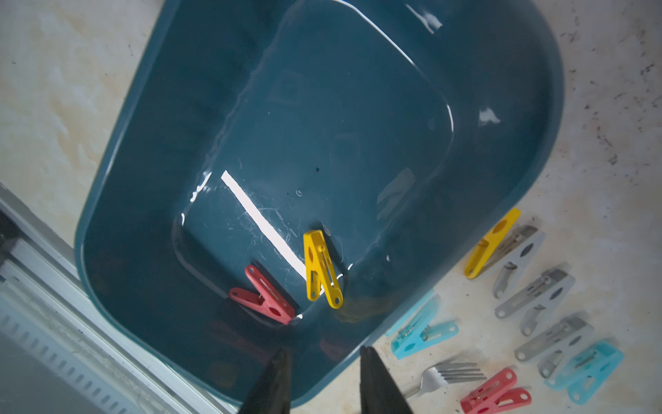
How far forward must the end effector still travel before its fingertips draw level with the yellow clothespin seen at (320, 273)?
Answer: Roughly 0.079m.
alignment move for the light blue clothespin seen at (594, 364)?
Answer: Right 0.219m and down 0.099m.
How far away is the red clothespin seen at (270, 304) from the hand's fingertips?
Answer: Roughly 0.108m.
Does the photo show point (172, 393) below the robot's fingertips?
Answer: Yes.
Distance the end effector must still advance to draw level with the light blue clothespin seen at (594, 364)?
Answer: Roughly 0.058m.
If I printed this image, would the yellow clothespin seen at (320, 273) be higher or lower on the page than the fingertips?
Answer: Higher.
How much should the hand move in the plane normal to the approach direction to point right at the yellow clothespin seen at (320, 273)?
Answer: Left 0.006m and down 0.030m.
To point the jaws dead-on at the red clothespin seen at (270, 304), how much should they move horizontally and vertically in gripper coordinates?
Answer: Left 0.048m and down 0.058m.
